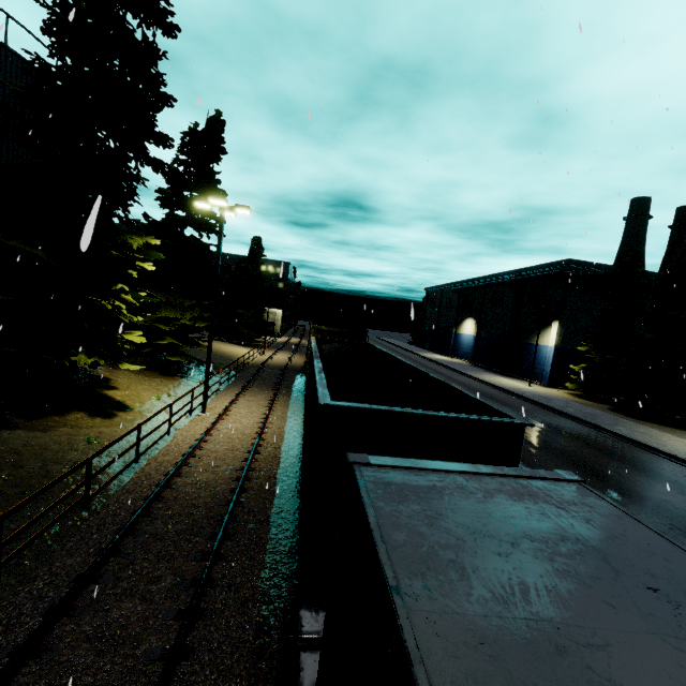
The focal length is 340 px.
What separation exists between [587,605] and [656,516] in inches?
605

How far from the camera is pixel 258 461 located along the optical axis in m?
12.2

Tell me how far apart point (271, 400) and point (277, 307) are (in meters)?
53.7

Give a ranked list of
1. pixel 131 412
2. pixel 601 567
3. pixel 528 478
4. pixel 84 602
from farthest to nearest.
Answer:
pixel 131 412 → pixel 84 602 → pixel 528 478 → pixel 601 567

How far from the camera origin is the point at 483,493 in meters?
3.08

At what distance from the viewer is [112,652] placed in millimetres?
5227

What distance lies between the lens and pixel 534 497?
3.12m

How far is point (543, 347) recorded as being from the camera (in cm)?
4512

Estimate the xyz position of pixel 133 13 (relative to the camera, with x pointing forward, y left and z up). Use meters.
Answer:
(12.52, 7.65, 12.03)

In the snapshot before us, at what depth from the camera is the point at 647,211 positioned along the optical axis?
49.4 m

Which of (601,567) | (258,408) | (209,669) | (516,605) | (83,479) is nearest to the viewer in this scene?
(516,605)

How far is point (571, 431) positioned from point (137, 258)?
26931 millimetres

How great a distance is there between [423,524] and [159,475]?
34.3 ft

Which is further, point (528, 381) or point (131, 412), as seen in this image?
point (528, 381)

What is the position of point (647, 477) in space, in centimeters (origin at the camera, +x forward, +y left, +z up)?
(1630, -1449, -639)

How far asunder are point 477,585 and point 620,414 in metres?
38.4

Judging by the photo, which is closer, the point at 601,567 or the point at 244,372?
the point at 601,567

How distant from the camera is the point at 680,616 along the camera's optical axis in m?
1.91

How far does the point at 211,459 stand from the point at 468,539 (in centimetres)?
1134

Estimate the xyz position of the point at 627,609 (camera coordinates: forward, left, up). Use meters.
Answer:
(1.91, -1.59, -1.48)

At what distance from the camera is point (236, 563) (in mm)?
7328

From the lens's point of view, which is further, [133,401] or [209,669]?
[133,401]

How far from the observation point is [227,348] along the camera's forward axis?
36812 mm
